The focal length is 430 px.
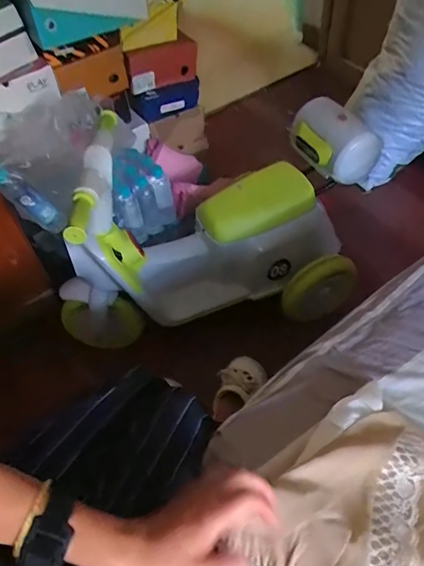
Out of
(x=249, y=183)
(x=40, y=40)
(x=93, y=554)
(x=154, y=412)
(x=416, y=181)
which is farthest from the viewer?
(x=416, y=181)

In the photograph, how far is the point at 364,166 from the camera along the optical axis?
104.8cm

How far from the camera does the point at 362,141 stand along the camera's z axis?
3.201ft

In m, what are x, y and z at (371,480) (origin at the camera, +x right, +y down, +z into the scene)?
(0.171, 0.212, 0.466)

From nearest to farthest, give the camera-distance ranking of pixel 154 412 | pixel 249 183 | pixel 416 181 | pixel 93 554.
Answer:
1. pixel 93 554
2. pixel 154 412
3. pixel 249 183
4. pixel 416 181

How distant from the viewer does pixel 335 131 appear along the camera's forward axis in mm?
1016

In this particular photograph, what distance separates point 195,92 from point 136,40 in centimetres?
28.8

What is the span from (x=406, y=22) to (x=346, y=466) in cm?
144.0

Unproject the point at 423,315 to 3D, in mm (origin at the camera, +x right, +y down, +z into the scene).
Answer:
(295, 45, 608)

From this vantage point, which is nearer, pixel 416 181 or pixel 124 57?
pixel 124 57

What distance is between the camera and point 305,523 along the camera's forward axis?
0.443 m

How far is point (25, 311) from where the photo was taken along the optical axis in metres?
1.058

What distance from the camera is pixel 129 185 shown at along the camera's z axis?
3.459 feet

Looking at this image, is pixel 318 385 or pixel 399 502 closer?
pixel 399 502

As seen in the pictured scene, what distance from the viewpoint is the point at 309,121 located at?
1049 millimetres

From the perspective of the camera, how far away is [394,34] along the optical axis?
142.8 centimetres

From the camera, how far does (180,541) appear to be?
378 mm

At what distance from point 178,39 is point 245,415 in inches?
42.51

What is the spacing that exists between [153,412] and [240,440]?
0.121m

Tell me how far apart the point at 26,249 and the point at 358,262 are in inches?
47.58

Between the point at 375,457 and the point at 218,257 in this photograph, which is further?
the point at 218,257

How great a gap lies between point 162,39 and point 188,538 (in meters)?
1.201

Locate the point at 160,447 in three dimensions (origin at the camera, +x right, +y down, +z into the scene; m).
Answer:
(-0.061, 0.193, 0.511)
